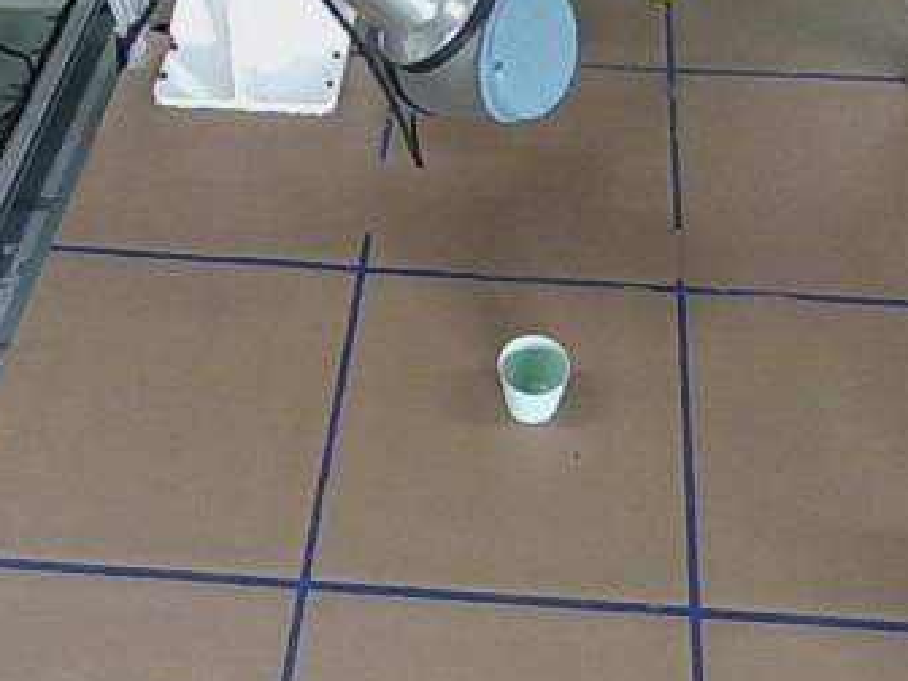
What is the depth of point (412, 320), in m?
1.208
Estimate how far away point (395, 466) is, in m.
1.098
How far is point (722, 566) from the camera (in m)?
1.029
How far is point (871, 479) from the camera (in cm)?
108.9
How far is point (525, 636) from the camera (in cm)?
99.1
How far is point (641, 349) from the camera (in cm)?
118.6
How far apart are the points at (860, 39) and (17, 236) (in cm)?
188.4
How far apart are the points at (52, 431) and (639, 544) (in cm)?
66.0
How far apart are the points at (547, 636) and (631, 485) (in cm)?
19.0
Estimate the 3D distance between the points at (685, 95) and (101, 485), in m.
0.932
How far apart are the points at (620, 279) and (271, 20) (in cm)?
60.7
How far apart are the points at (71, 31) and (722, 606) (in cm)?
231.5
